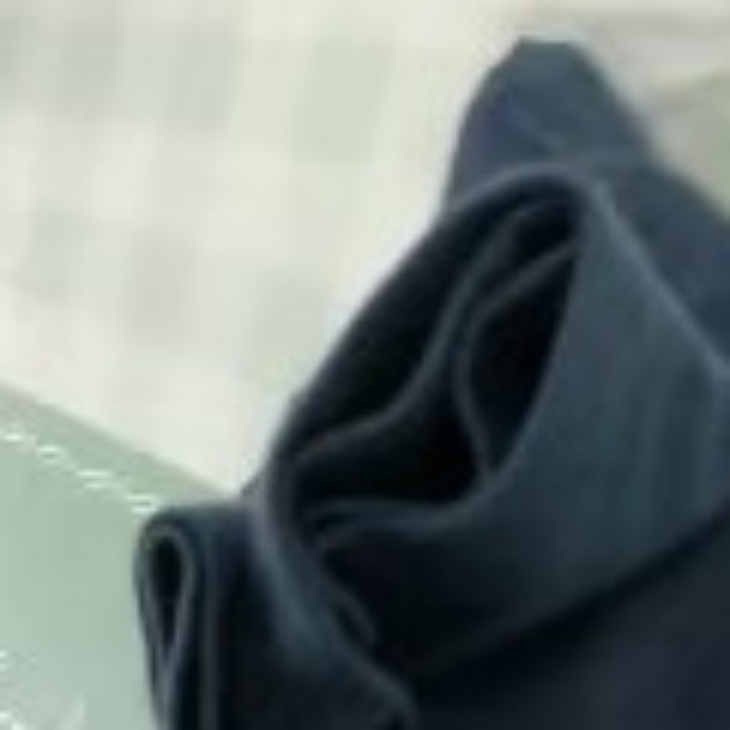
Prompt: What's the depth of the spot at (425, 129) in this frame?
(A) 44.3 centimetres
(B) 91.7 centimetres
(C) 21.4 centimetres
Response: (A)

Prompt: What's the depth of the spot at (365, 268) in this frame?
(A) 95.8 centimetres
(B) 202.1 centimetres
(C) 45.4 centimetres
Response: (C)

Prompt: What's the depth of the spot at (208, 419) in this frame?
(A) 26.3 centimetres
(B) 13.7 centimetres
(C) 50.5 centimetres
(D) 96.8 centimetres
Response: (C)

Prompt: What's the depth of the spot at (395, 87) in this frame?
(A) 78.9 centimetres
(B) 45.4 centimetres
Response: (B)

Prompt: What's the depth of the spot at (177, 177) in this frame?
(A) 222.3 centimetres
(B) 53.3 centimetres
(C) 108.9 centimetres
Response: (B)

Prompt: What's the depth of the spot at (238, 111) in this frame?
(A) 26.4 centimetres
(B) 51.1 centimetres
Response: (B)

